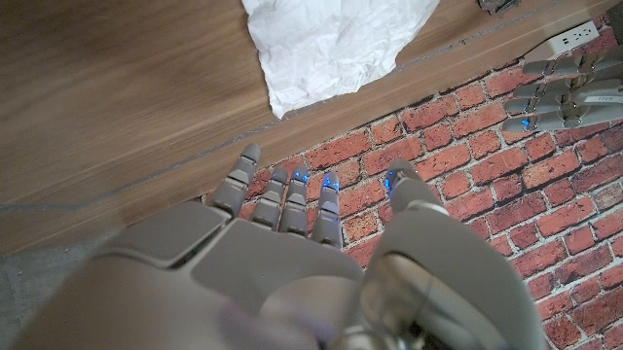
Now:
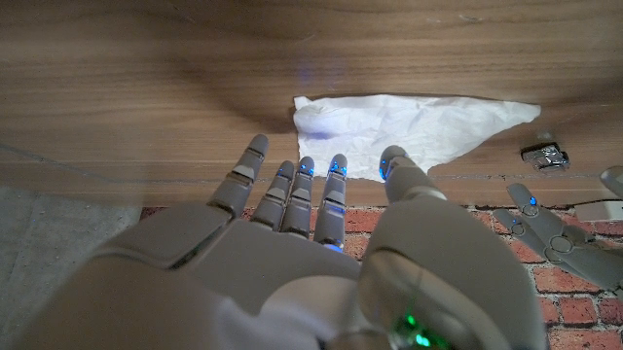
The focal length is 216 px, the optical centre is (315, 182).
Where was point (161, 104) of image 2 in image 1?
[90, 67]
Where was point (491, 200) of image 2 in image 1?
[451, 80]
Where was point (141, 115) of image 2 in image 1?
[73, 94]
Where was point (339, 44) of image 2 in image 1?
out of view
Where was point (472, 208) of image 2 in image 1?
[437, 96]
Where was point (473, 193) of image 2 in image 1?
[436, 77]
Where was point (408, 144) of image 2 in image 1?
[372, 27]
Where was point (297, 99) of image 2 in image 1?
[245, 0]
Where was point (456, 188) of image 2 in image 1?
[421, 75]
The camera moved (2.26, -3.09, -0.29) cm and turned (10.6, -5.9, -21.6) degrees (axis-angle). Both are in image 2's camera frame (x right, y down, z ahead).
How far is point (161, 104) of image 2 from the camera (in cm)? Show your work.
Same point in image 1: (90, 67)
Lens distortion: small, but non-square pixels can throw off triangulation
Depth ≈ 17.5 cm
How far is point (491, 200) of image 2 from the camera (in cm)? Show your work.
Same point in image 1: (451, 80)
Lens distortion: small, but non-square pixels can throw off triangulation
Depth ≈ 56.0 cm
